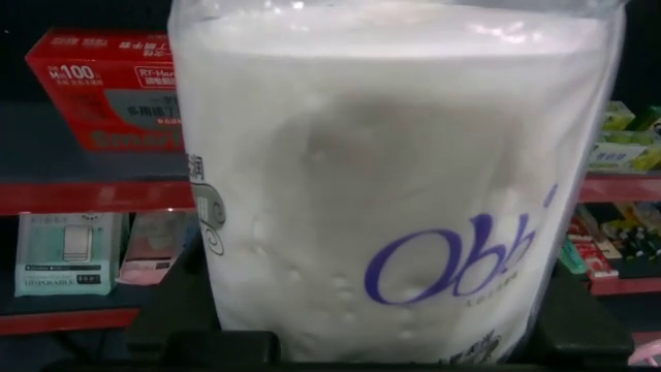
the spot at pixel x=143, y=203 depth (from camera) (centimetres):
41
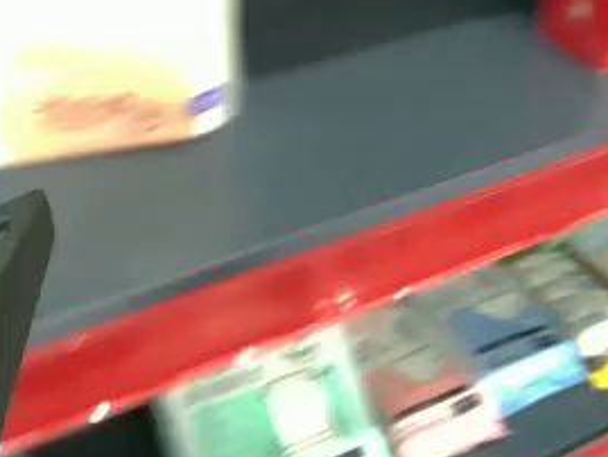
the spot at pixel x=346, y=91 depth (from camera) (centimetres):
46
